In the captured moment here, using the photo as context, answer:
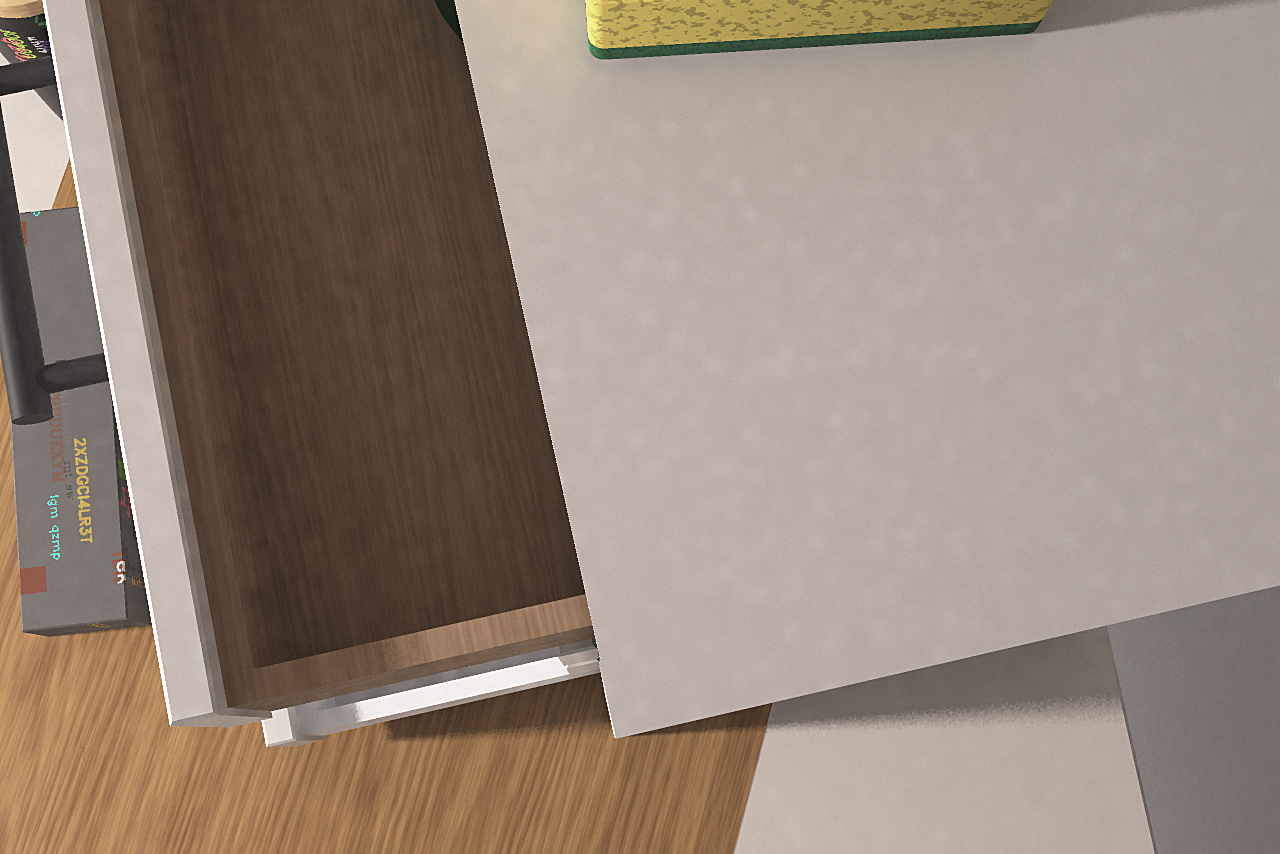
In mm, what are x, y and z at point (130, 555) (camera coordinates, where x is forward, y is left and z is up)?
(745, 224, -57)

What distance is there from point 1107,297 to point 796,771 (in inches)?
15.59

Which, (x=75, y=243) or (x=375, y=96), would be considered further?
(x=75, y=243)

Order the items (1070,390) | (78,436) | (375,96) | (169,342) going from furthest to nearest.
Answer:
1. (78,436)
2. (375,96)
3. (169,342)
4. (1070,390)

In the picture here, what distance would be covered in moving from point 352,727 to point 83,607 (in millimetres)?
128

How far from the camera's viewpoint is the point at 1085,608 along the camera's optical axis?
39.9 cm

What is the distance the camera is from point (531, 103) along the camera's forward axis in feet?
1.38

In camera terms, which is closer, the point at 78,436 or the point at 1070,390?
the point at 1070,390

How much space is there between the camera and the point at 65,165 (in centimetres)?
80.5

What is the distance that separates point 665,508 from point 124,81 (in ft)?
0.62

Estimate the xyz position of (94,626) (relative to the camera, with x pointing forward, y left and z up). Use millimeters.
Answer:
(743, 239, -87)

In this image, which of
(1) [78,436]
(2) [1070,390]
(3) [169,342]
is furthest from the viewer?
(1) [78,436]

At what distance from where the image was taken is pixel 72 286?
2.480ft

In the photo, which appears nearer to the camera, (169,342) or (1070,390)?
(1070,390)

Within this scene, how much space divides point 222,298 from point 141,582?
299 millimetres

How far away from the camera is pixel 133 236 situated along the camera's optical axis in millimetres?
435

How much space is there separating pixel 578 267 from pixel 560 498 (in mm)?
97

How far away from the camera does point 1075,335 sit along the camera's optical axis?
0.41 m

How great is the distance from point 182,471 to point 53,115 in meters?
0.44

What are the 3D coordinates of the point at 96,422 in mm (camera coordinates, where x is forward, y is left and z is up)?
(745, 239, 2)

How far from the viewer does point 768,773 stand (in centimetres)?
75.9

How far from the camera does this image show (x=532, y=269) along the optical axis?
412 millimetres

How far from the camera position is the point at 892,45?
42.4 centimetres
